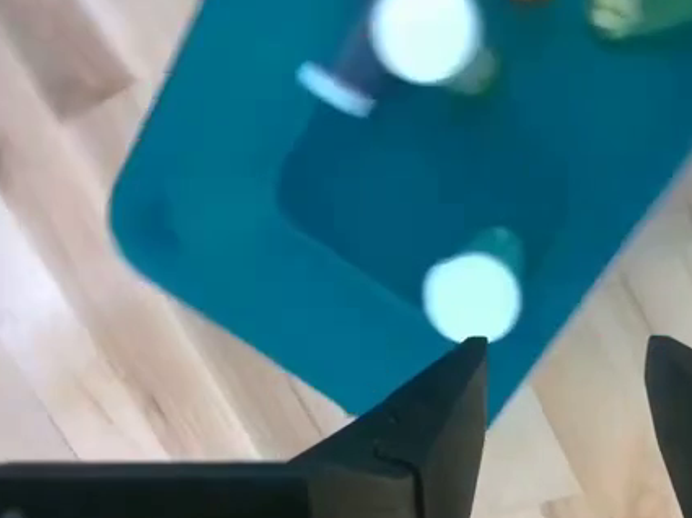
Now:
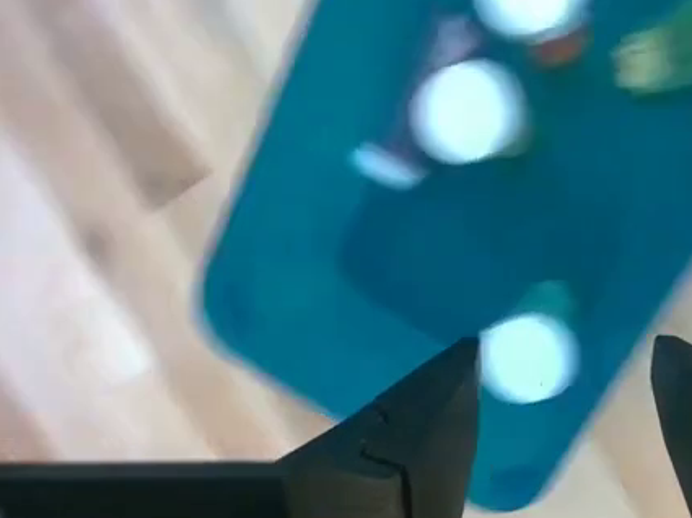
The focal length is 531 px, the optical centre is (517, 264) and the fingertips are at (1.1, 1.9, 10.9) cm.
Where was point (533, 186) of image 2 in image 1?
[491, 124]
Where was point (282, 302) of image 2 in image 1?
[209, 226]
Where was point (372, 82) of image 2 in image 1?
out of view
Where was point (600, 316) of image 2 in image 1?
[550, 265]
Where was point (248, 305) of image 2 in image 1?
[164, 227]
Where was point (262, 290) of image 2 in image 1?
[187, 211]
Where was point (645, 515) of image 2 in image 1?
[578, 464]
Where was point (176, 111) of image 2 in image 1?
[90, 10]
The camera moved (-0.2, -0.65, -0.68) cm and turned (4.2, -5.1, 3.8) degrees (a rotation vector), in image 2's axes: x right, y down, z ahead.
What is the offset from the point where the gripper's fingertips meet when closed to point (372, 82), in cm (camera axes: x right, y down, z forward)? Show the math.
Match in image 1: out of view, so can't triangulate
Depth ≈ 17.9 cm
Right of the camera = (x - centre x) · depth / focal length = (372 - 517) · 17.9 / 531 = -4.9 cm
Down from the camera = (y - centre y) · depth / focal length = (82 - 264) · 17.9 / 531 = -6.1 cm
Offset = (right, down, depth) - fingertips = (-4.9, -6.1, 17.9) - (1.1, 1.9, 10.9) = (-6.0, -8.0, 7.0) cm
Would the fingertips close on that exact spot? no
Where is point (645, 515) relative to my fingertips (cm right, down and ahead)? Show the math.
Match in image 1: (578, 464)
Lens distortion: small
With the camera's turn undone = (578, 464) rotated by (-4.2, 5.1, -3.8) degrees = (644, 507)
Shift in y = 507 - 515 = -8 px, too small to triangulate
Depth ≈ 22.5 cm
Right of the camera = (x - centre x) · depth / focal length = (645 - 517) · 22.5 / 531 = 5.4 cm
Down from the camera = (y - centre y) · depth / focal length = (515 - 264) · 22.5 / 531 = 10.6 cm
Offset = (right, down, depth) - fingertips = (5.4, 10.6, 22.5) - (1.1, 1.9, 10.9) = (4.3, 8.7, 11.6) cm
Would the fingertips close on that exact spot? no
